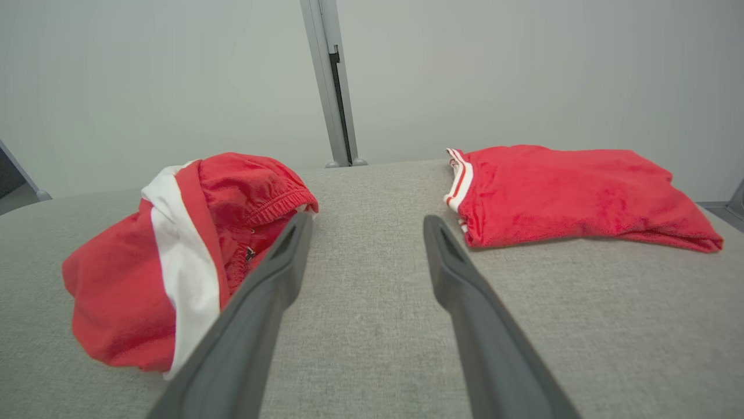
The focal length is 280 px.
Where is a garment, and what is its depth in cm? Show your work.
Location: (156, 274)
Endpoints: (88, 354), (259, 157)
Span in the image = √((259 - 88)² + (354 - 157)²) = 261 px
True span ≈ 16.0 cm
Depth = focal length · true span / span in the image = 280 · 16.0 / 261 = 17.2 cm
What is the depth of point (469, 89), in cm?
60.1
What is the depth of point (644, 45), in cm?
52.4
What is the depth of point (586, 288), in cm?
19.7
